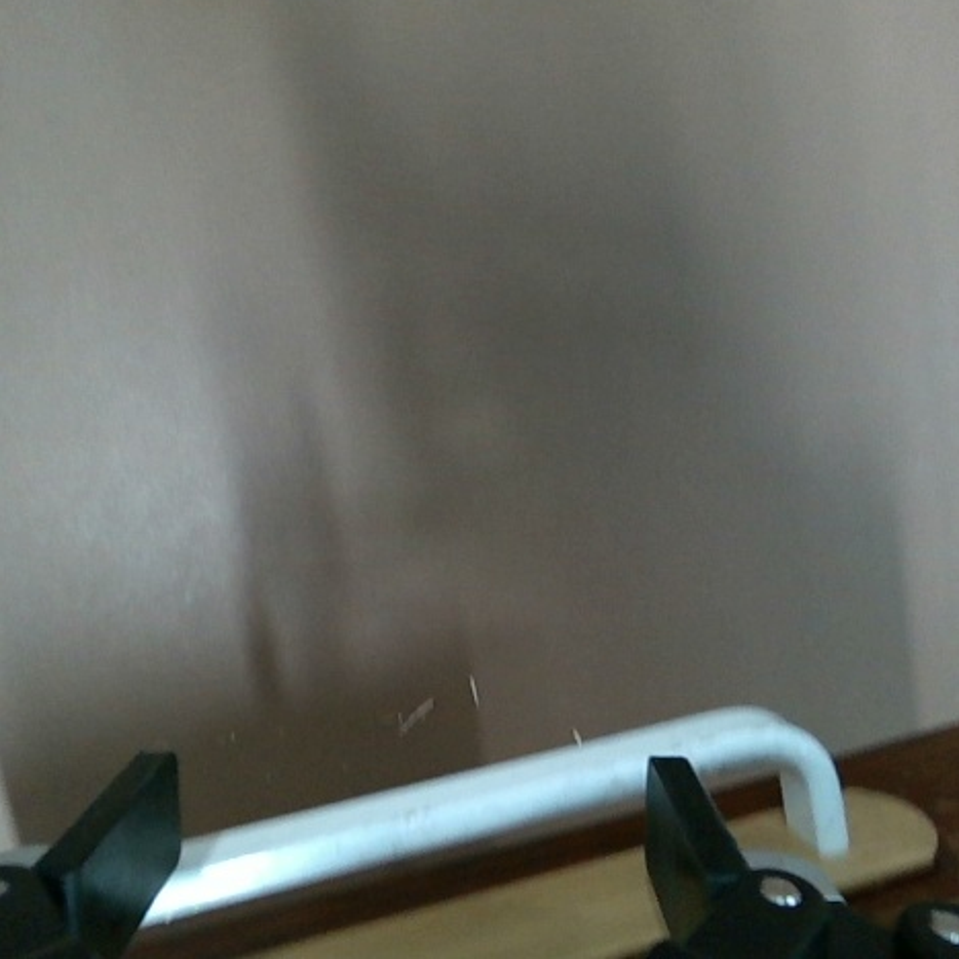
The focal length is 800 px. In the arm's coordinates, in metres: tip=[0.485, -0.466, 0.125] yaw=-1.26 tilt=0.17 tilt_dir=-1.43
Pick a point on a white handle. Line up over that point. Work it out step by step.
White handle: pixel (497, 803)
Spot straight below the gripper: (375, 600)
Gap right in the picture ≈ 0.018 m
Gap up in the picture ≈ -0.010 m
Picture right, in the arm's axes = (cos(yaw), sin(yaw)) = (cos(-1.26), sin(-1.26)) = (0.306, -0.952)
Picture up, in the arm's axes = (-sin(yaw), cos(yaw)) = (0.952, 0.306)
Move = gap right * picture right + gap up * picture up = 0.018 * (0.306, -0.952) + (-0.010) * (0.952, 0.306) = (-0.004, -0.020) m
Goal = tip + move = (0.485, -0.466) + (-0.004, -0.020) = (0.481, -0.486) m
Distance to move = sqrt((-0.004)^2 + (-0.020)^2) = 0.02040 m
Lined up before moving (within 0.02 m)? 0.02040 >= 0.02, so no
